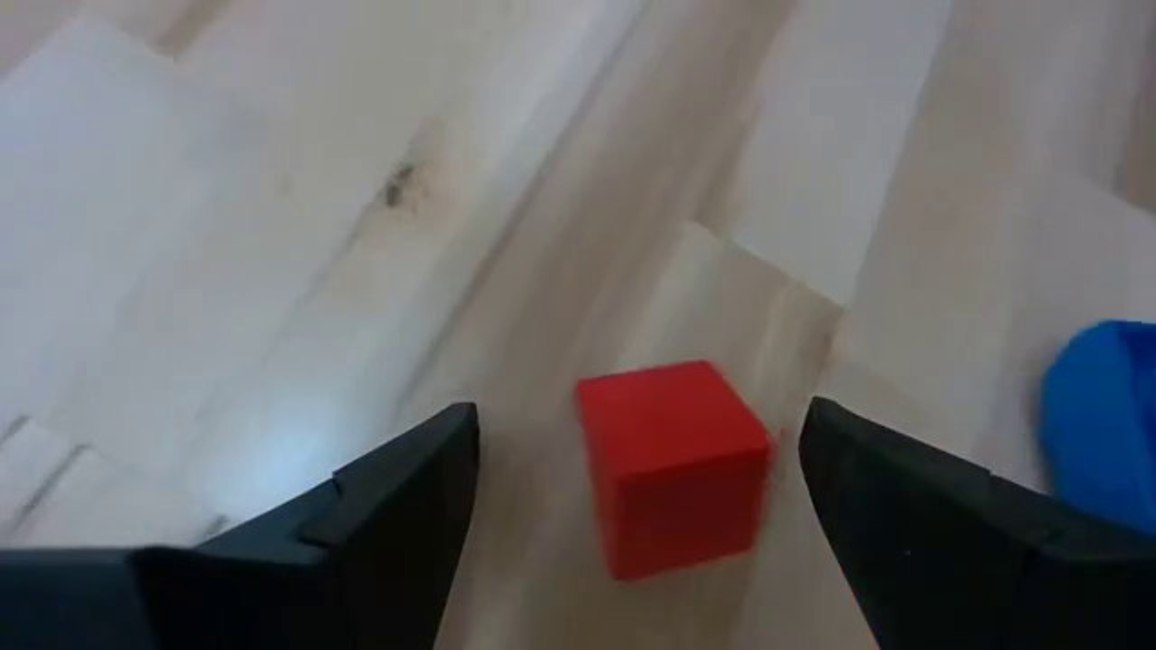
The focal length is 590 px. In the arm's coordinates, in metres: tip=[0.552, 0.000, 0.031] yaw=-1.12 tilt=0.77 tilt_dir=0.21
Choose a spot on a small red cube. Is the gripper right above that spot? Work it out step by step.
Small red cube: at (672, 464)
Where the gripper would land: (637, 432)
Offset right in the image ≈ 0.001 m
Offset up in the image ≈ -0.008 m
Image right, in the arm's axes = (cos(yaw), sin(yaw)) = (cos(-1.12), sin(-1.12)) = (0.436, -0.900)
Image up, in the arm's axes = (-sin(yaw), cos(yaw)) = (0.900, 0.436)
Move = offset right * image right + offset up * image up = 0.001 * (0.436, -0.900) + (-0.008) * (0.900, 0.436) = (-0.007, -0.004) m
Target = tip + move = (0.552, 0.000) + (-0.007, -0.004) = (0.545, -0.004) m
Length of the move = sqrt((-0.007)^2 + (-0.004)^2) = 0.008 m
Lined up (within 0.02 m)? 0.008 < 0.02, so yes
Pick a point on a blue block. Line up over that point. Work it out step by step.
Blue block: at (1104, 425)
Where the gripper would land: (637, 432)
Offset right in the image ≈ 0.102 m
Offset up in the image ≈ 0.005 m
Image right, in the arm's axes = (cos(yaw), sin(yaw)) = (cos(-1.12), sin(-1.12)) = (0.436, -0.900)
Image up, in the arm's axes = (-sin(yaw), cos(yaw)) = (0.900, 0.436)
Move = offset right * image right + offset up * image up = 0.102 * (0.436, -0.900) + 0.005 * (0.900, 0.436) = (0.049, -0.090) m
Target = tip + move = (0.552, 0.000) + (0.049, -0.090) = (0.601, -0.090) m
Length of the move = sqrt(0.049^2 + (-0.090)^2) = 0.102 m
Lined up to begin with (within 0.02 m)? 0.102 >= 0.02, so no
